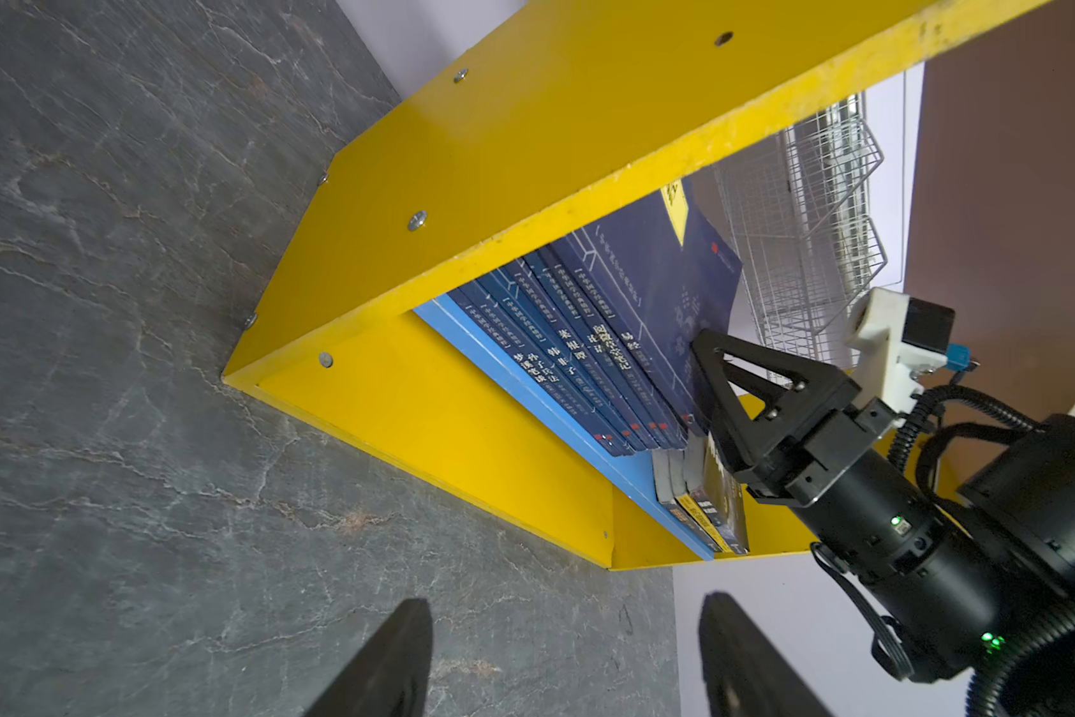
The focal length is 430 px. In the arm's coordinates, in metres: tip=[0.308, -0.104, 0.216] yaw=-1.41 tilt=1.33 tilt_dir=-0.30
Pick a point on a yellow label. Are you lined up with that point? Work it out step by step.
Yellow label: at (688, 504)
Going straight down, the gripper lands at: (116, 657)
Error right in the picture ≈ 0.298 m
Error up in the picture ≈ 0.116 m
Picture right, in the arm's axes = (cos(yaw), sin(yaw)) = (cos(-1.41), sin(-1.41)) = (0.160, -0.987)
Picture up, in the arm's axes = (-sin(yaw), cos(yaw)) = (0.987, 0.160)
Move = error right × picture right + error up × picture up = 0.298 × (0.160, -0.987) + 0.116 × (0.987, 0.160) = (0.162, -0.276) m
Target = tip + move = (0.308, -0.104) + (0.162, -0.276) = (0.470, -0.380) m
Length of the move = √(0.162² + (-0.276)²) = 0.320 m
Lined up (within 0.02 m)? 0.320 ≥ 0.02, so no
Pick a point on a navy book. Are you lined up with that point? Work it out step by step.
Navy book: at (654, 267)
Going straight down, the gripper lands at: (116, 657)
Error right in the picture ≈ 0.071 m
Error up in the picture ≈ 0.161 m
Picture right, in the arm's axes = (cos(yaw), sin(yaw)) = (cos(-1.41), sin(-1.41)) = (0.160, -0.987)
Picture up, in the arm's axes = (-sin(yaw), cos(yaw)) = (0.987, 0.160)
Move = error right × picture right + error up × picture up = 0.071 × (0.160, -0.987) + 0.161 × (0.987, 0.160) = (0.170, -0.044) m
Target = tip + move = (0.308, -0.104) + (0.170, -0.044) = (0.478, -0.148) m
Length of the move = √(0.170² + (-0.044)²) = 0.176 m
Lined up (within 0.02 m)? 0.176 ≥ 0.02, so no
